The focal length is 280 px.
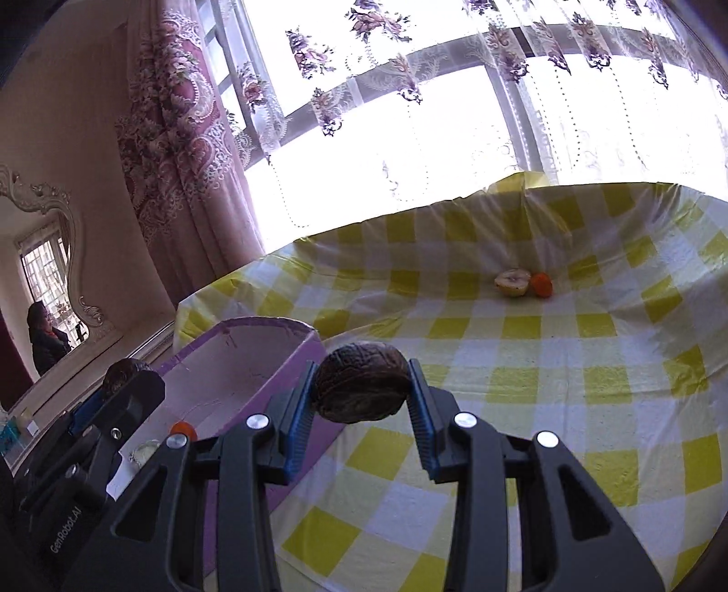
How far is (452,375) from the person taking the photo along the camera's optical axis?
12.61 inches

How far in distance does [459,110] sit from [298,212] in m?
0.462

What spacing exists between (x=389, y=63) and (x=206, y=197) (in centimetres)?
47.9

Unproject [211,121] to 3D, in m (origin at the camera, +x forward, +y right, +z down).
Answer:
(0.495, -0.358, -0.423)

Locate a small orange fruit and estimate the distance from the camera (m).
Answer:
(542,284), 0.375 m

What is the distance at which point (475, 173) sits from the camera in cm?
53.2

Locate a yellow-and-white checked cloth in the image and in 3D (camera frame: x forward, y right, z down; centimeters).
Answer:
(523, 378), at (26.9, 17.9, 8.7)

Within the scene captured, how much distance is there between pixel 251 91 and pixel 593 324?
0.886 m

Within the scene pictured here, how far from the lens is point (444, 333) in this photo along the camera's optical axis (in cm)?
40.7

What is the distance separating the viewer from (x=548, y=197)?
37.6 cm

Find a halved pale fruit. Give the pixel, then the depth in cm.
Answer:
(513, 282), 40.8 cm

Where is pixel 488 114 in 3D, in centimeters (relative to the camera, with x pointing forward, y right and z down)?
(46.3, 27.1, -39.9)

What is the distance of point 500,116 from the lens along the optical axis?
45.7cm

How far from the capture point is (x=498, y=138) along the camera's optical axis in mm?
480

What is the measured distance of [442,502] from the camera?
182 millimetres

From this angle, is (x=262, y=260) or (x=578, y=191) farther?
(x=262, y=260)

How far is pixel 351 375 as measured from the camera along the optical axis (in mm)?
92

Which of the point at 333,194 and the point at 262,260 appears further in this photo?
the point at 333,194

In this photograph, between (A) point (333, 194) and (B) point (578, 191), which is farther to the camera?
(A) point (333, 194)

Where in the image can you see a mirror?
(45,291)

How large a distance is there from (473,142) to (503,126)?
0.081 meters
